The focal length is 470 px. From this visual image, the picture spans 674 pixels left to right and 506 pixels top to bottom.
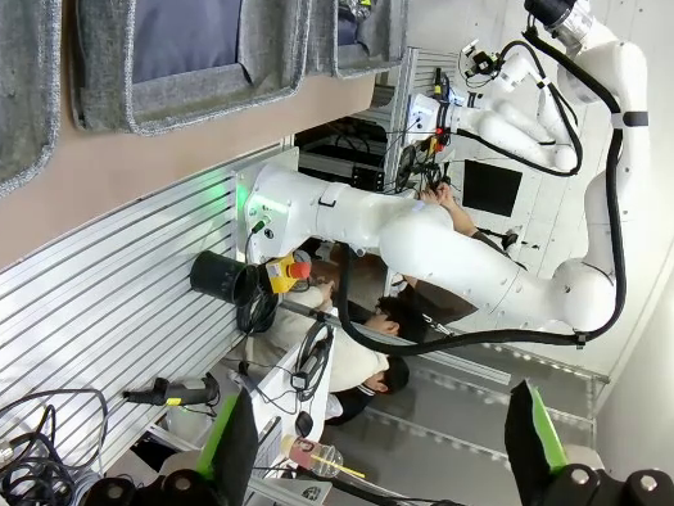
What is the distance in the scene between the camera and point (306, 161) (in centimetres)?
212.9

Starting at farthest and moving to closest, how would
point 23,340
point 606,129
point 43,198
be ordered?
point 606,129, point 23,340, point 43,198

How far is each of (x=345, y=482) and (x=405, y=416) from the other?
2446mm

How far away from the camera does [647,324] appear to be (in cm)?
323.7

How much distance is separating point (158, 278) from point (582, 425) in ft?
13.19

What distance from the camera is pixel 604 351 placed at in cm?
361.7

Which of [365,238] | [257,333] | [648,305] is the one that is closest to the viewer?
[365,238]

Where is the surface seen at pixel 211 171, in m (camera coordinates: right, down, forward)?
(-0.223, -0.146, 0.799)

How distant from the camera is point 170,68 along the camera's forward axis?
0.44 meters

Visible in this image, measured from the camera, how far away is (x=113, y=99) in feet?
1.04

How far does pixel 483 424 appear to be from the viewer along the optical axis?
355.6 cm

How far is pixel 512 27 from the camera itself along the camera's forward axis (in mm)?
2920

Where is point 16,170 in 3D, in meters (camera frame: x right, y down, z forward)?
(-0.209, -0.057, 0.250)

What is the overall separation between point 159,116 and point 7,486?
519mm

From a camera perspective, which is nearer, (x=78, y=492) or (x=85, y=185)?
(x=85, y=185)

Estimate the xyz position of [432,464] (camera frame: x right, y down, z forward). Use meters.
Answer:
(0.720, 1.608, 3.254)

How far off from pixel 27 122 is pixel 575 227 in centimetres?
370.6

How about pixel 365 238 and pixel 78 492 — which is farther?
pixel 365 238

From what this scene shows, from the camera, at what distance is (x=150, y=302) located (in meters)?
0.73

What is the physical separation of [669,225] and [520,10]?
1.97 meters

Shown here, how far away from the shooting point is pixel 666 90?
2612 mm

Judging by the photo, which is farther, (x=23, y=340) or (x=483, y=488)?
(x=483, y=488)

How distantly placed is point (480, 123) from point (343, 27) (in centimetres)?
124.1
